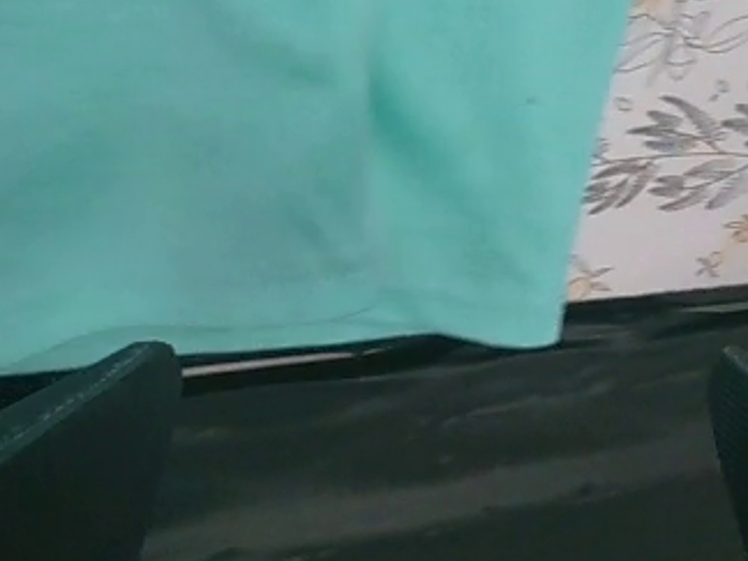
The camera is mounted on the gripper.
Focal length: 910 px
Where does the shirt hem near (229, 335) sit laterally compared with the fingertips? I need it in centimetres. Left: 5.4 centimetres.
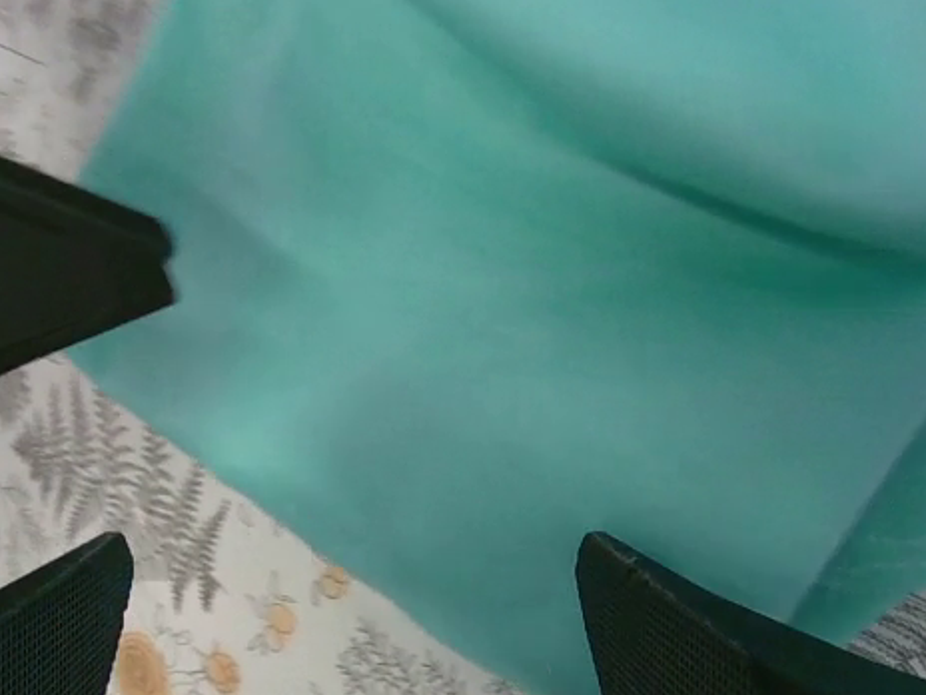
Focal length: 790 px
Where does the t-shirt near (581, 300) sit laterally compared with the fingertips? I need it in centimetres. Right: 5.5 centimetres.
